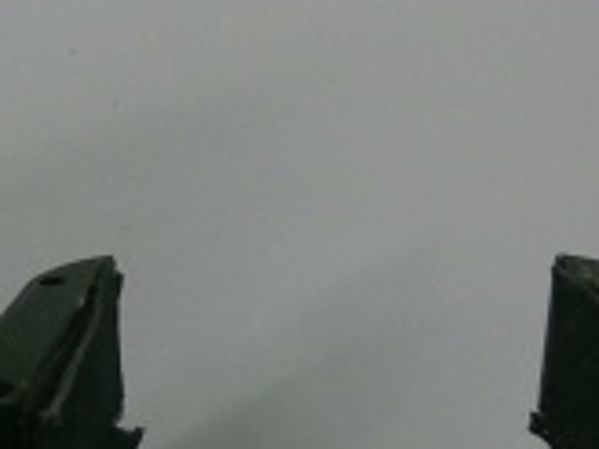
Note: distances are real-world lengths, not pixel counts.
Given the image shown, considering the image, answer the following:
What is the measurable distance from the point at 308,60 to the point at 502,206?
55mm

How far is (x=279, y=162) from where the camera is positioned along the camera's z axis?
17.0cm

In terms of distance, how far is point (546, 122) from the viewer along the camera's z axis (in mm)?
190

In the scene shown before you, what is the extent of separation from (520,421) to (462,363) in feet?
0.050

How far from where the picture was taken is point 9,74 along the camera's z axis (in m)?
0.168

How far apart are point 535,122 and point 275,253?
0.242ft

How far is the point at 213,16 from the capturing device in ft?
0.615

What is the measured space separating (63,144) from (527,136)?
0.104 metres

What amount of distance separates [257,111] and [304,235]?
32 millimetres

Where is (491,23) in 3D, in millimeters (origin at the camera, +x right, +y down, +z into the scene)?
(48, -50, 203)

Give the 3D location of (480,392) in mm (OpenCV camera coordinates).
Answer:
(34, 32, 151)

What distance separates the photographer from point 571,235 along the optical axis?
0.572ft

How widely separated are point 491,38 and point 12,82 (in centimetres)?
11.4

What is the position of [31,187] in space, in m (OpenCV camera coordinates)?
(-0.053, -0.007, 0.156)

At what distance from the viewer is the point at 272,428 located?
14.0 centimetres

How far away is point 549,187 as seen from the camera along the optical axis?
18.0 centimetres

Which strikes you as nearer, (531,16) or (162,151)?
(162,151)

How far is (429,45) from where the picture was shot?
19.5cm

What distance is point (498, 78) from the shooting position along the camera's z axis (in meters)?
0.194
